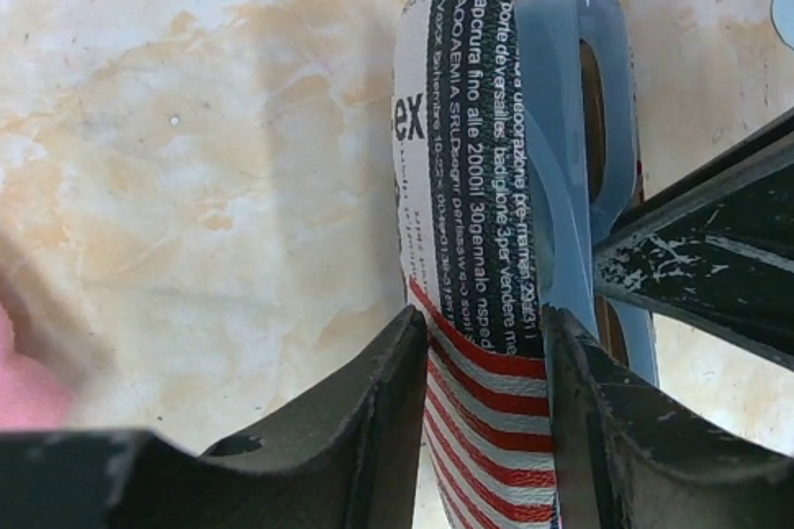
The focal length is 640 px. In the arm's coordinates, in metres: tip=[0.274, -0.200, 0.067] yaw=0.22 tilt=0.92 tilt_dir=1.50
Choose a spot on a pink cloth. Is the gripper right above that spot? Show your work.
Pink cloth: pixel (4, 390)
Where the gripper would land: (487, 325)
Gap right in the image ≈ -0.104 m
Gap up in the image ≈ -0.014 m
Image right, in the arm's axes = (cos(yaw), sin(yaw)) = (cos(0.22), sin(0.22)) = (0.976, 0.218)
Image up, in the arm's axes = (-sin(yaw), cos(yaw)) = (-0.218, 0.976)
Move = gap right × image right + gap up × image up = -0.104 × (0.976, 0.218) + (-0.014) × (-0.218, 0.976) = (-0.098, -0.036) m
Goal = tip + move = (0.274, -0.200) + (-0.098, -0.036) = (0.176, -0.236) m
Length of the move = √((-0.098)² + (-0.036)²) = 0.104 m
Lined up (within 0.02 m)? 0.104 ≥ 0.02, so no
